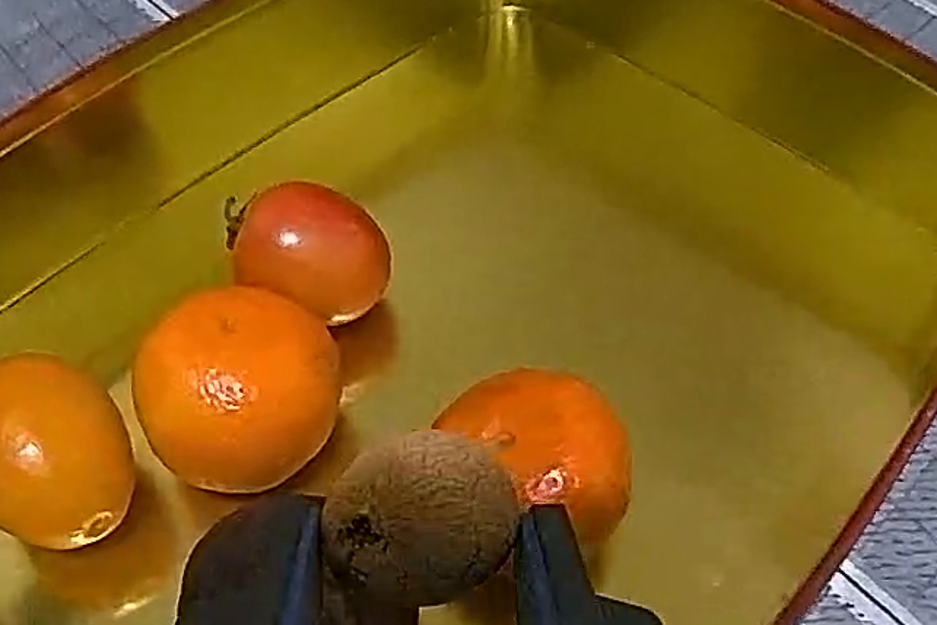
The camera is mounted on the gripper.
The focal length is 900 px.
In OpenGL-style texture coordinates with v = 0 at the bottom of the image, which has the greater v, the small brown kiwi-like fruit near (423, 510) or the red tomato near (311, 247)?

the red tomato

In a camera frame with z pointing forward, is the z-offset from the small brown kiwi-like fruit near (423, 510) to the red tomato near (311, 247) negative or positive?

positive

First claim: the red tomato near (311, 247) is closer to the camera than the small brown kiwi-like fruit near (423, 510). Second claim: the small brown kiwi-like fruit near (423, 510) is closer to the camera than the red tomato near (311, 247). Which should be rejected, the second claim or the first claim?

the first claim

